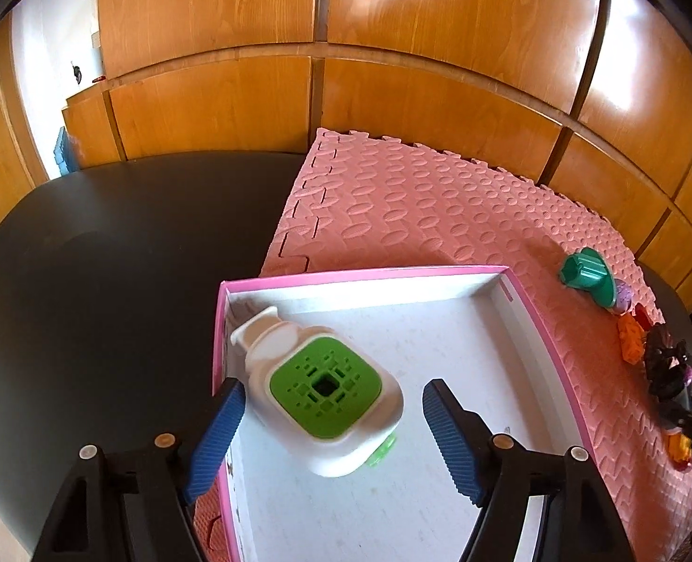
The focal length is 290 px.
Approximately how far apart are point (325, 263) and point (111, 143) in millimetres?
541

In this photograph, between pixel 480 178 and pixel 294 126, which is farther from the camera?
pixel 294 126

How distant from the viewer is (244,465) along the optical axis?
0.359 feet

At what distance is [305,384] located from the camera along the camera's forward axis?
3.91 inches

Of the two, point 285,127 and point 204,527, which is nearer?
point 204,527

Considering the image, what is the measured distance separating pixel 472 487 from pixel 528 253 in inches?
10.33

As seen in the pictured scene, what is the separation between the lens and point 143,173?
346 millimetres

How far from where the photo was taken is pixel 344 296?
6.55 inches

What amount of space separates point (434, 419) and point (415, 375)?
0.187ft

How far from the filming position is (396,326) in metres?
0.17

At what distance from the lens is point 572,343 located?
7.44 inches

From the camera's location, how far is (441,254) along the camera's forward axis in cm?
22.7

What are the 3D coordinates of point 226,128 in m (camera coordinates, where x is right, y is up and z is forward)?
(-0.182, 0.243, 0.380)

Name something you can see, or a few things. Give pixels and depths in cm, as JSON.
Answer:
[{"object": "pink foam mat", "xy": [411, 215], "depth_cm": 25.6}, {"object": "pink-rimmed box", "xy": [530, 321], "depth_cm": 16.2}, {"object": "black table", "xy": [99, 267], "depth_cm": 21.3}]

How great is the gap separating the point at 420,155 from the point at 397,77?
11.6 centimetres

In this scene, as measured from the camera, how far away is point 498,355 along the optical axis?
0.553 feet

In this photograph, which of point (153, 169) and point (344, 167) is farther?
point (153, 169)

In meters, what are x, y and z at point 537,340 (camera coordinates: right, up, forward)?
(0.125, -0.036, 0.156)
